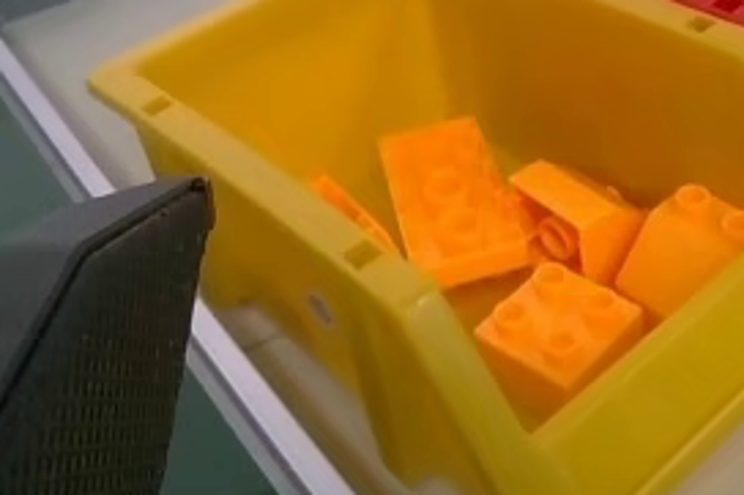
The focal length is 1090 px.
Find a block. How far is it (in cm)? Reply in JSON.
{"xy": [690, 236], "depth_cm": 28.0}
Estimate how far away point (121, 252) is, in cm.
8.2
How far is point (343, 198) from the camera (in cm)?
31.9
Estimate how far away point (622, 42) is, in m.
0.289
